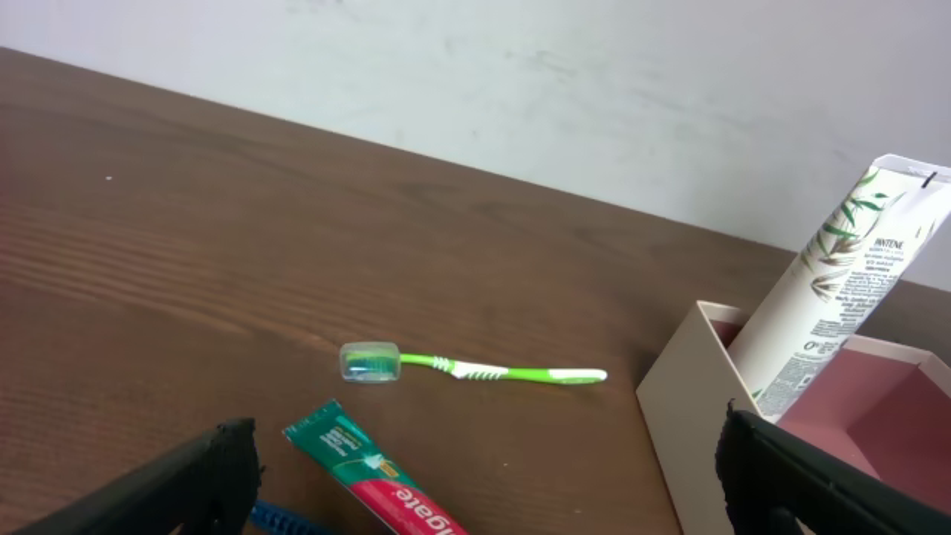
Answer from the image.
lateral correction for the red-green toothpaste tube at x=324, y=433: Left
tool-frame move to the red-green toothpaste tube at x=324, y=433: Left 8 centimeters; down 12 centimeters; forward 12 centimeters
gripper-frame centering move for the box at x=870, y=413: Right 29 centimeters; down 18 centimeters
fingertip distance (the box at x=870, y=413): 40 centimeters
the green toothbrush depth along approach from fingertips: 18 centimeters
